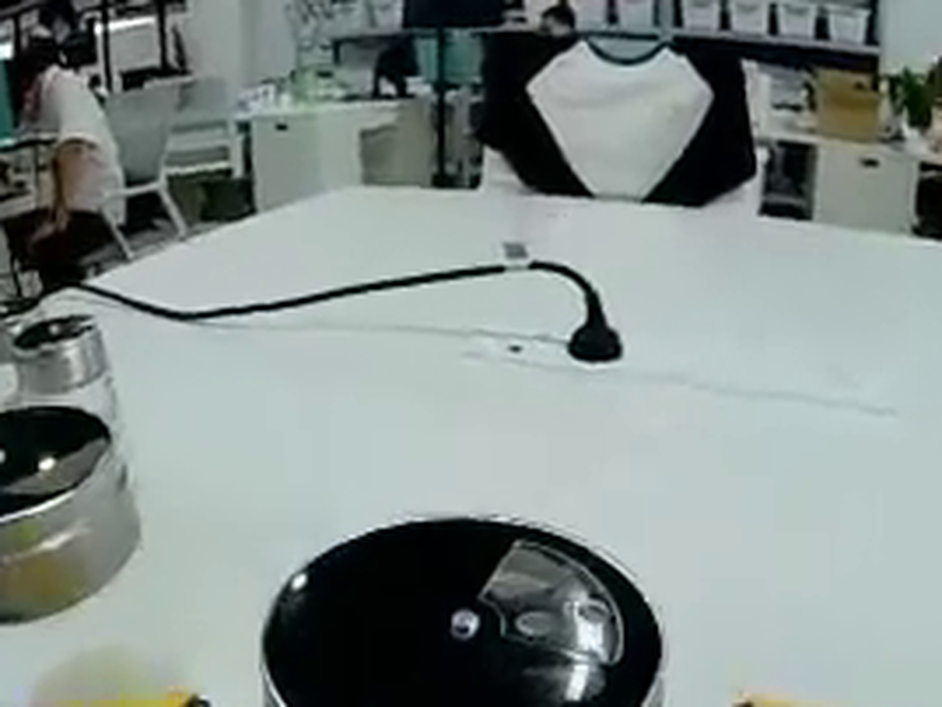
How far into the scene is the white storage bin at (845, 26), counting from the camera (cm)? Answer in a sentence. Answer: The camera is separated from the white storage bin at (845, 26) by 387.8cm.
